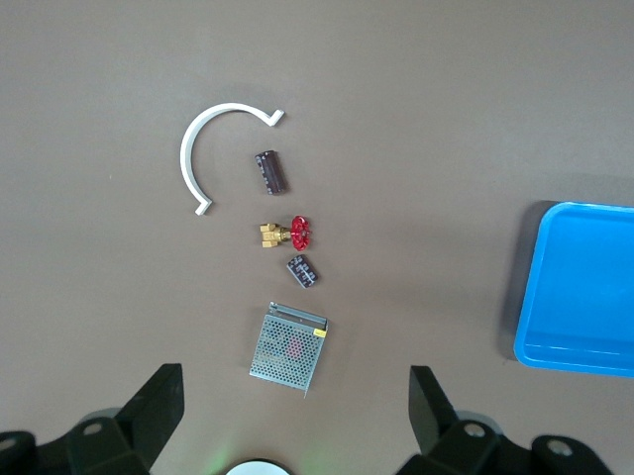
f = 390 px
depth from camera for the white curved strip seen at (x=185, y=152)
Along the camera's viewing axis, the white curved strip seen at (x=185, y=152) is 56.5 centimeters out.
What distance is the spot at (x=126, y=79) from the camera at?
From the lens, the spot at (x=126, y=79) is about 56.8 centimeters away.
How distant is the capacitor seen at (x=271, y=170) from the white curved strip seen at (x=185, y=152)?
distance from the white curved strip seen at (x=185, y=152) to the capacitor seen at (x=271, y=170) is roughly 13.0 centimeters
Give the depth of the red-handled valve seen at (x=287, y=235) relative to the camera.
The z-distance from the camera to the red-handled valve seen at (x=287, y=235) is 58.3 centimeters.
Estimate depth: the spot at (x=283, y=219).
From the viewpoint of this photo, the spot at (x=283, y=219) is 60.2 centimeters away.
At what distance from the camera does the capacitor seen at (x=271, y=170) appear?
Along the camera's viewing axis, the capacitor seen at (x=271, y=170) is 56.4 centimeters out.
